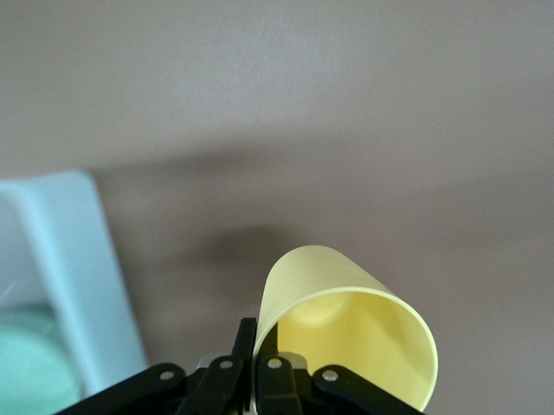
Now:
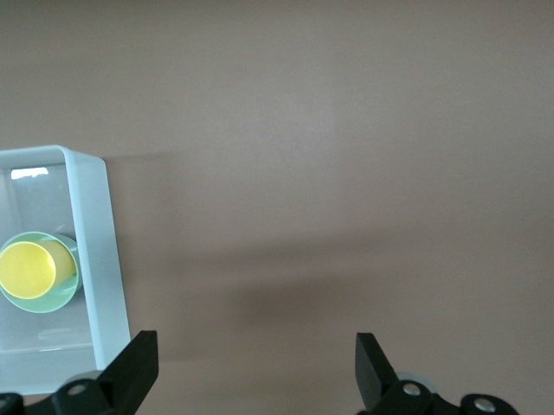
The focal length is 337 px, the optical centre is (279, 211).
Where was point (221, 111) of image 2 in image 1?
[305, 91]
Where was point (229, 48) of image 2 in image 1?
out of view
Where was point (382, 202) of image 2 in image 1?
[539, 224]
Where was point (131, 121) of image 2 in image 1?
[133, 115]
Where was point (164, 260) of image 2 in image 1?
[214, 338]
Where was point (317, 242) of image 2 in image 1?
[443, 287]
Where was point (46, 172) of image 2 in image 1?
out of view
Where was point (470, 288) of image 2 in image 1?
out of view
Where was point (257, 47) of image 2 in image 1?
out of view
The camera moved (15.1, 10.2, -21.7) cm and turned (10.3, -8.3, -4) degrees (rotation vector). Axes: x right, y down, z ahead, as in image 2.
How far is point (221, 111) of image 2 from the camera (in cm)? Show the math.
Same point in image 1: (305, 91)
Lens distortion: small
With the camera's turn undone = (305, 91) rotated by (-10.3, 8.3, 4) degrees = (359, 158)
Parallax in x = 359 − 221 = 138 px
Pixels from centre = 359 − 279 = 80 px
Depth = (focal length × move right − pixels from centre × move ahead) / parallax = (337 × 15.1 − 80 × (-21.7)) / 138 = (5088.7 − (-1736)) / 138 = 6824.7 / 138 = 49.5 cm
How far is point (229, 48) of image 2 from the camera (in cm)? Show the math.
Same point in image 1: out of view, so can't triangulate
Estimated depth ≈ 48.1 cm
